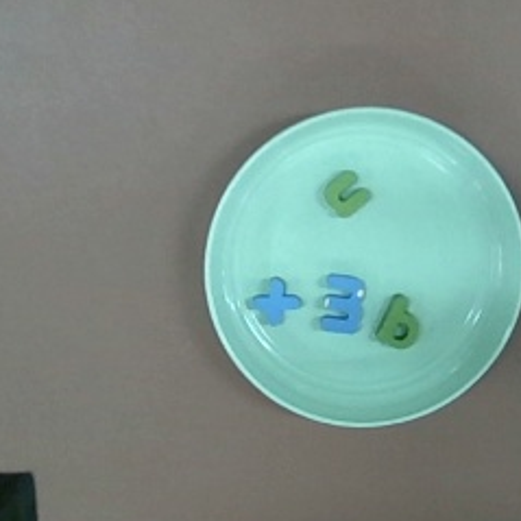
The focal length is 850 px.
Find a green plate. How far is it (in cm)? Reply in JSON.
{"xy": [367, 238], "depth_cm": 54.2}
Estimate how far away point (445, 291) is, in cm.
55.0
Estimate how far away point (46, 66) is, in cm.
51.6
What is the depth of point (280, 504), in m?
0.560
